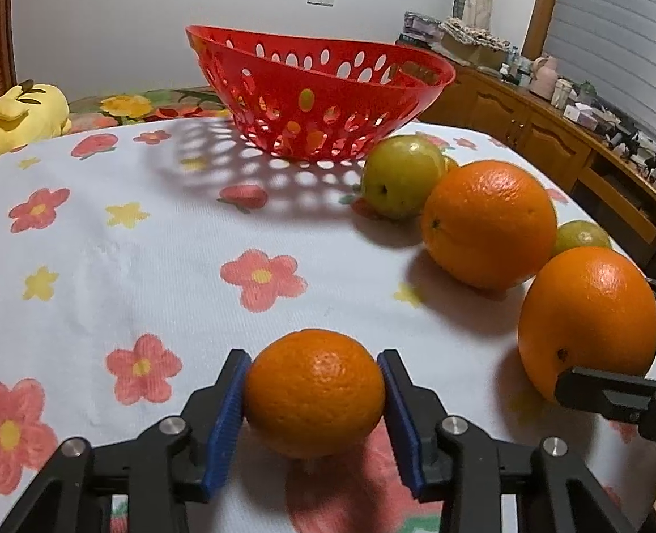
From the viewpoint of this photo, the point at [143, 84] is 1619 millimeters away.
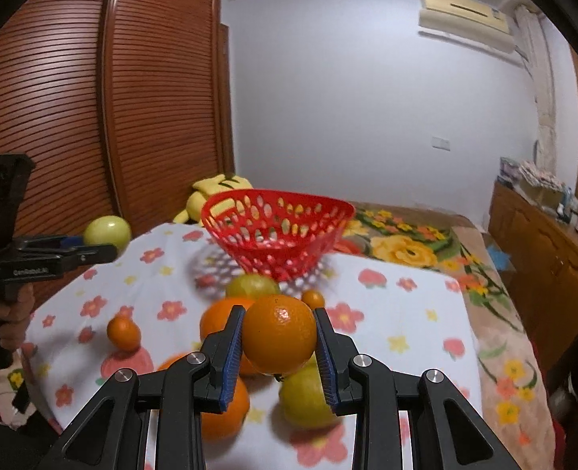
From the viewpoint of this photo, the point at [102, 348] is 227 millimeters away.
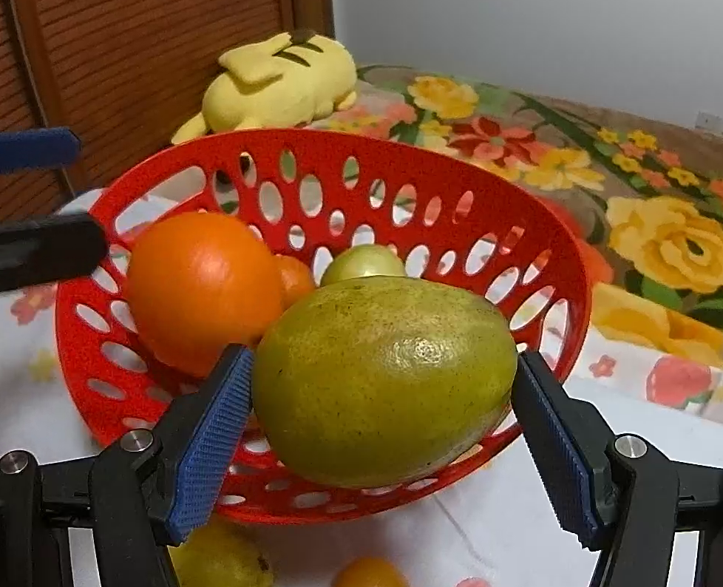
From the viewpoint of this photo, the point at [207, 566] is 139 millimeters away.
